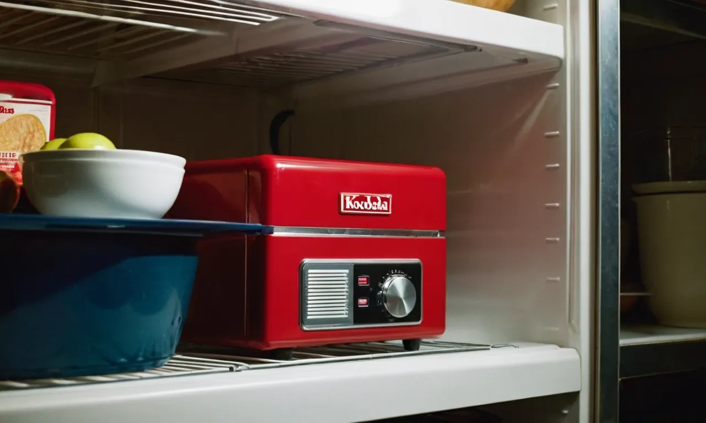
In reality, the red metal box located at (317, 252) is 25 centimeters wide.
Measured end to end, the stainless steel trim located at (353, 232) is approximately 23 centimeters.
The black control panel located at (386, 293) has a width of 10 centimeters.
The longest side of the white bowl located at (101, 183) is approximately 19 centimeters.
